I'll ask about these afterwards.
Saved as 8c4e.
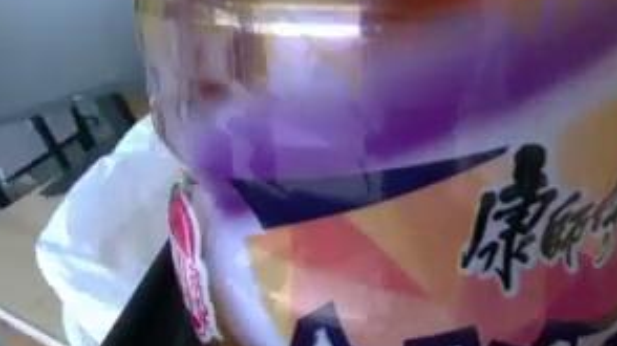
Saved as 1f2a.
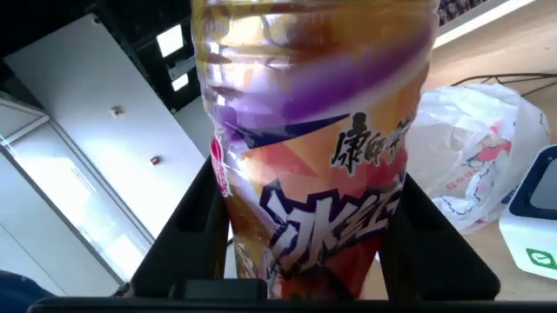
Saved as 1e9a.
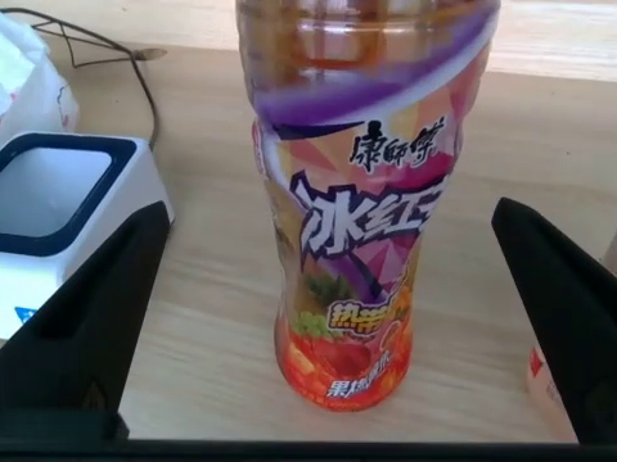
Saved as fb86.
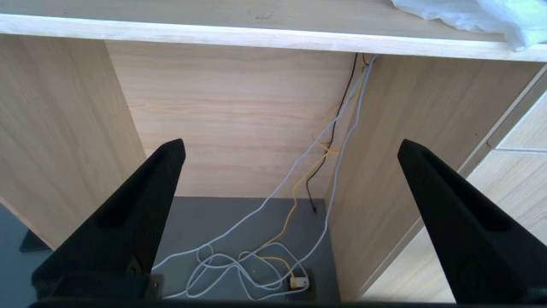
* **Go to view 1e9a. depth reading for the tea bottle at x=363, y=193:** 4 in
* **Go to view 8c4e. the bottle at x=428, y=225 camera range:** 3 in
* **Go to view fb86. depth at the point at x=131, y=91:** 35 in
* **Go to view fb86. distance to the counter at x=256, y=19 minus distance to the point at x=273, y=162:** -34 in
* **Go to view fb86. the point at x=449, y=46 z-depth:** 11 in
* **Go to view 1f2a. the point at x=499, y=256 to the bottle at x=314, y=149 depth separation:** 9 in
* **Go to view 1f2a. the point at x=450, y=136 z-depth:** 21 in
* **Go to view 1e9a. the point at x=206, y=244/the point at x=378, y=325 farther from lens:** the point at x=206, y=244
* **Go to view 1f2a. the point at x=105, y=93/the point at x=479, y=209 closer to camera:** the point at x=479, y=209
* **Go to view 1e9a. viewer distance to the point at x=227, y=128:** 16 in
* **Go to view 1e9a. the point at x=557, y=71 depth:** 18 in
